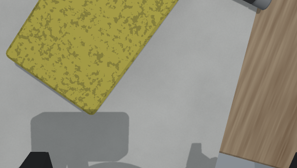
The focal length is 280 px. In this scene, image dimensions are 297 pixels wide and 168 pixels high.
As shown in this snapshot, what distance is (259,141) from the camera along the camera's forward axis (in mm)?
224

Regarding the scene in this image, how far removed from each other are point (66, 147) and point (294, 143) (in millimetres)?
185

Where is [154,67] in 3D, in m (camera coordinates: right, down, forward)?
(0.004, -0.012, 0.214)

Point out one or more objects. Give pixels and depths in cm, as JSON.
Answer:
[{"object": "sponge", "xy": [92, 31], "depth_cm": 18.3}]

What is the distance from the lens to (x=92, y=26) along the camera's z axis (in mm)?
182

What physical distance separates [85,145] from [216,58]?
0.408 feet

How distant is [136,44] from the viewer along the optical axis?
184 mm

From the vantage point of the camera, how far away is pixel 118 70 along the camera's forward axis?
187mm

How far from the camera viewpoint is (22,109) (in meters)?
0.220

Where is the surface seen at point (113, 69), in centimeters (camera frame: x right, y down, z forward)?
(-2.4, -1.0, 18.7)

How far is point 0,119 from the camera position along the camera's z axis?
22.2 cm

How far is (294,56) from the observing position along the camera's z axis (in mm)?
212

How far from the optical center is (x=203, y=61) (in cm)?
21.2

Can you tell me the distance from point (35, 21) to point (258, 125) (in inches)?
7.16

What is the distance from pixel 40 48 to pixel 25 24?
1.8cm
